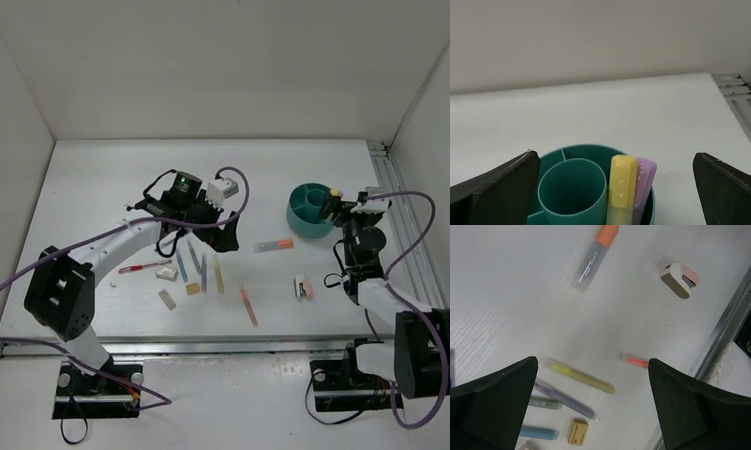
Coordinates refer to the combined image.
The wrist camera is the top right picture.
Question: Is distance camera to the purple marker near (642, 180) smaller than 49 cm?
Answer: yes

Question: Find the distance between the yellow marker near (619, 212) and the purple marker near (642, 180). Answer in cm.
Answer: Around 3.4 cm, point to point.

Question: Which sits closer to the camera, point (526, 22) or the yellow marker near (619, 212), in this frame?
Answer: The yellow marker near (619, 212).

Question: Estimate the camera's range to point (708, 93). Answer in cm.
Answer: It's about 50.8 cm away.

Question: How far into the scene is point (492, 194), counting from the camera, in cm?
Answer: Roughly 9.9 cm from the viewpoint.

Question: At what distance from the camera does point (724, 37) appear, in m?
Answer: 0.527 m from the camera.

